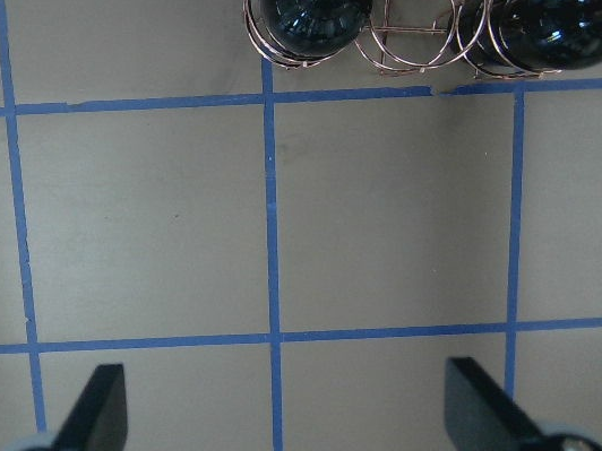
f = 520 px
[request] Looking down the gripper's axis, how far ahead of the tips is the bottle at (324, 18)? Roughly is fine.
[reply] Around 16 centimeters forward.
[request] how much do we shift the wrist sideways to center the fingers on the bottle at (324, 18)
Roughly is fine.
[reply] Just about 4 centimeters to the right.
[request] In camera terms, does the TCP go up or down to point at the bottle at (324, 18)?
[reply] I'd say up.
